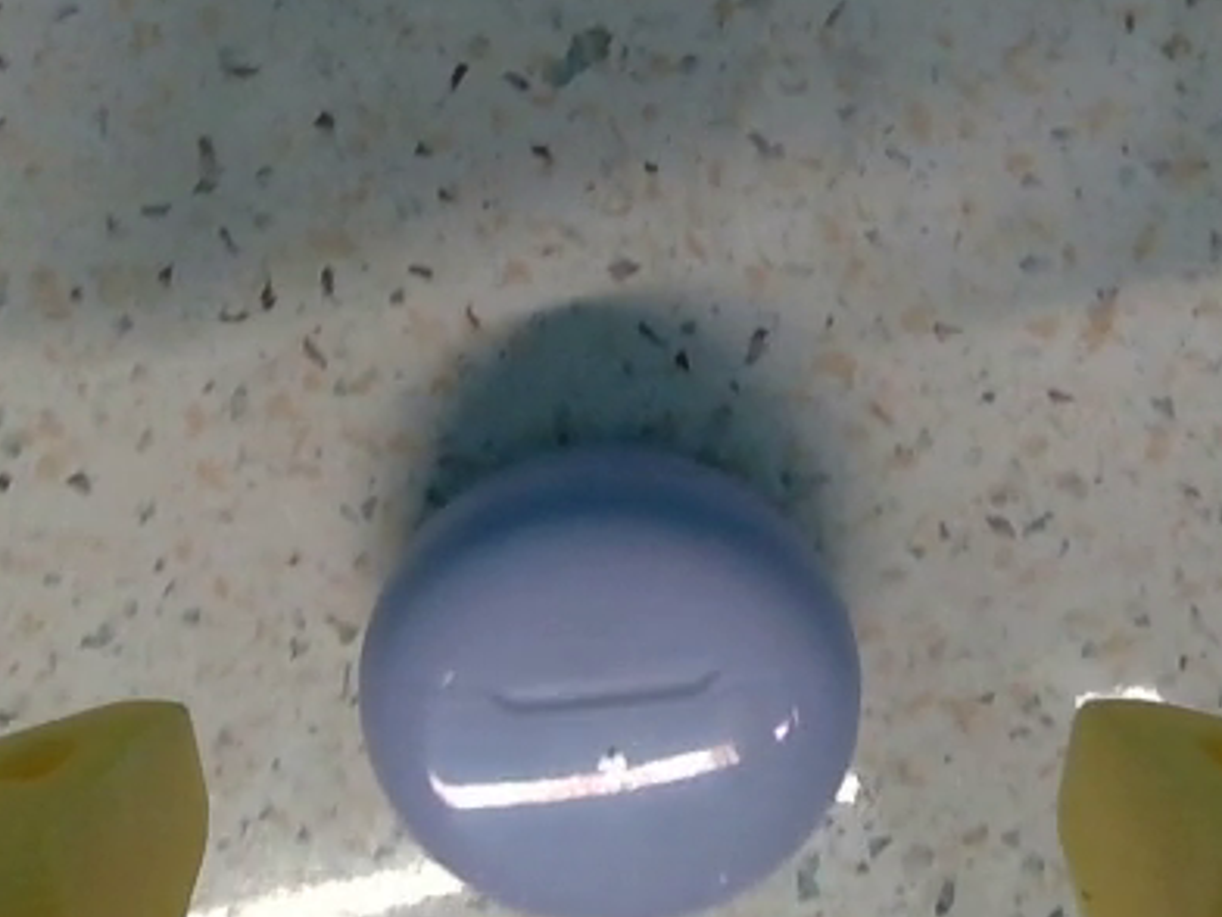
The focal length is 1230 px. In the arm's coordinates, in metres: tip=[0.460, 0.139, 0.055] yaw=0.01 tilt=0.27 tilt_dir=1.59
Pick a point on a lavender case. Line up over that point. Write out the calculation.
Lavender case: at (609, 681)
Where the gripper would land: (630, 653)
Gap right in the image ≈ -0.002 m
Gap up in the image ≈ -0.003 m
Image right, in the arm's axes = (cos(yaw), sin(yaw)) = (cos(0.01), sin(0.01)) = (1.000, 0.010)
Image up, in the arm's axes = (-sin(yaw), cos(yaw)) = (-0.010, 1.000)
Move = gap right · image right + gap up · image up = -0.002 · (1.000, 0.010) + (-0.003) · (-0.010, 1.000) = (-0.002, -0.003) m
New position = tip + move = (0.460, 0.139) + (-0.002, -0.003) = (0.458, 0.136) m
Distance to move = √((-0.002)² + (-0.003)²) = 0.004 m
Lined up before the move (within 0.02 m)? 0.004 < 0.02, so yes
